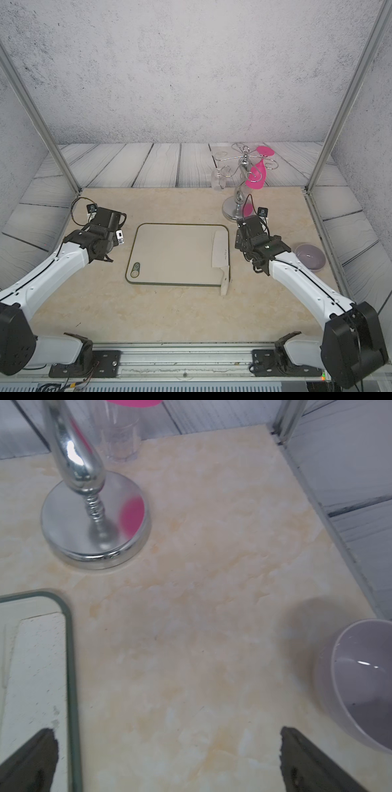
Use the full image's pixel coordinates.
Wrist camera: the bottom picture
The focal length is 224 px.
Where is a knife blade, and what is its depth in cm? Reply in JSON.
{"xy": [34, 662], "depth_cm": 24.3}
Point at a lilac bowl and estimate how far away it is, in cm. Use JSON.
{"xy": [388, 689], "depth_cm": 24.1}
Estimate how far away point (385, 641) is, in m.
0.233
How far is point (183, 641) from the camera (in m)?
0.264
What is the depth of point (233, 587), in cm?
29.5
